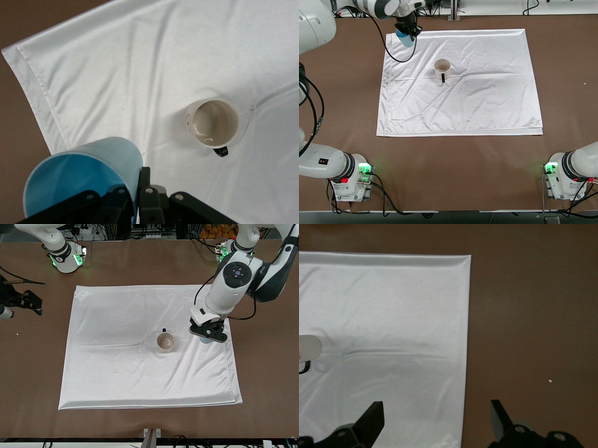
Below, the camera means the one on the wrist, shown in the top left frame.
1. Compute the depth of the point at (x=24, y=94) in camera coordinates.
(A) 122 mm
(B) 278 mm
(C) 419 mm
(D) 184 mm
(C)
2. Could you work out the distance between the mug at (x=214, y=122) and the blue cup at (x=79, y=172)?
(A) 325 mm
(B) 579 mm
(A)
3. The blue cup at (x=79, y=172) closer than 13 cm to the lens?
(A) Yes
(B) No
(B)
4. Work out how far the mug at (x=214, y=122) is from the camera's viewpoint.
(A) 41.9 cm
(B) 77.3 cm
(A)
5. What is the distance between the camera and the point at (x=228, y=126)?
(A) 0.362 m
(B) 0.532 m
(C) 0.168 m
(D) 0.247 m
(A)
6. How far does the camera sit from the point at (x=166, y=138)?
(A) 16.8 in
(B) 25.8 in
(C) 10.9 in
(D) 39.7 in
(A)
